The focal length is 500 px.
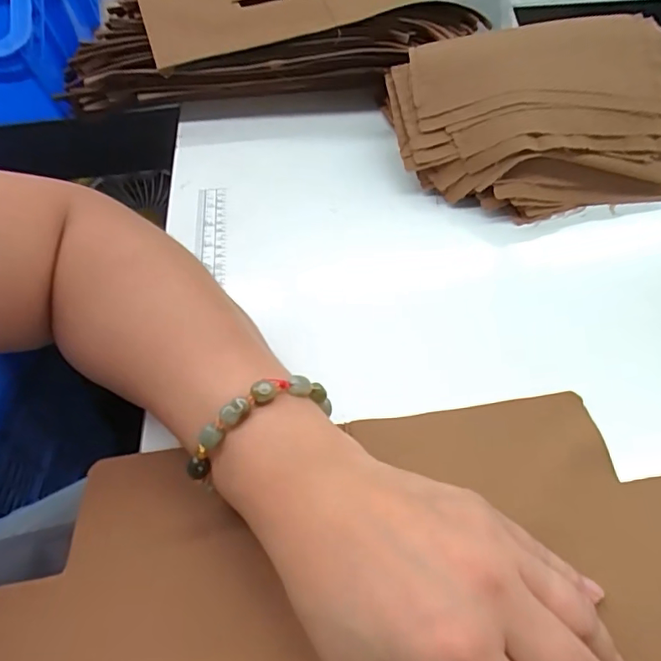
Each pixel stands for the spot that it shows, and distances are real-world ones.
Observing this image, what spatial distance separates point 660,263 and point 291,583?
0.374 meters

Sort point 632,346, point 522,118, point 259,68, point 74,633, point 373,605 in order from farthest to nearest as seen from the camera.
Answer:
point 259,68, point 632,346, point 522,118, point 74,633, point 373,605

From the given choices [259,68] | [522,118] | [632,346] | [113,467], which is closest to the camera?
[113,467]

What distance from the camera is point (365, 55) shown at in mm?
471

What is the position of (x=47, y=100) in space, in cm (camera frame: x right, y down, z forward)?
(-28.5, -23.5, 52.3)

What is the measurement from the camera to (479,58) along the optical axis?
41.1 cm

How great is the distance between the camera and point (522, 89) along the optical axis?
1.245 feet

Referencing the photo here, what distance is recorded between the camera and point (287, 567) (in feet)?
0.658

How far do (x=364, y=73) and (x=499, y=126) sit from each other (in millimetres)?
190

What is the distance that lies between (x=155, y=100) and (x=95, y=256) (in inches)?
12.77

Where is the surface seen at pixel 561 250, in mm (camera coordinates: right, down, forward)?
(189, -65, 393)

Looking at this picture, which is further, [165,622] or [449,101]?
[449,101]

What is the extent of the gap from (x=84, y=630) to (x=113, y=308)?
0.457 ft

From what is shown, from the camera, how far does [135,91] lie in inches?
19.38

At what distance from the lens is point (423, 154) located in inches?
15.89

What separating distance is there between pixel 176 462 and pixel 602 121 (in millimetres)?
393

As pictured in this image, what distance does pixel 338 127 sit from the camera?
0.492 meters

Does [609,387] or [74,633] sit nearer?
[74,633]

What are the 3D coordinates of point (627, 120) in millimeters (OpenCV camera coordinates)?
(239, -169, 379)

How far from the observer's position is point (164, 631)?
0.224 meters

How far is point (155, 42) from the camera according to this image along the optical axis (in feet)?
1.695

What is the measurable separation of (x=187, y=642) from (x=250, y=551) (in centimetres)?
4.1

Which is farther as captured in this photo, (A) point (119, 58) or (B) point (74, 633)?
(A) point (119, 58)
